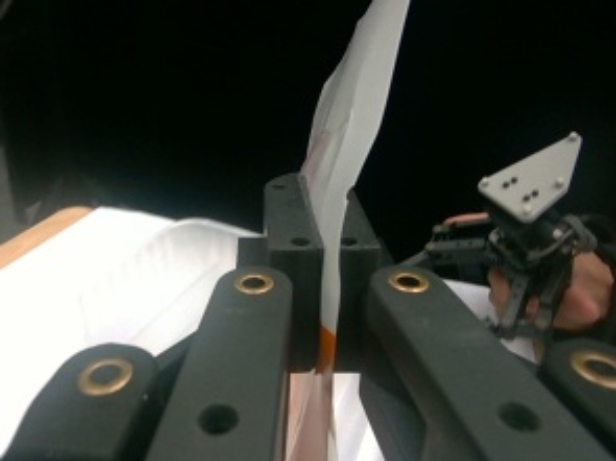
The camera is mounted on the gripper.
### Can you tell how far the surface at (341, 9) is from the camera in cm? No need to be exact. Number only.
93

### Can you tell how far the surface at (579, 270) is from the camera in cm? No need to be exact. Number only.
36

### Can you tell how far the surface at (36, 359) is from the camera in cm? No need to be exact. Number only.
34

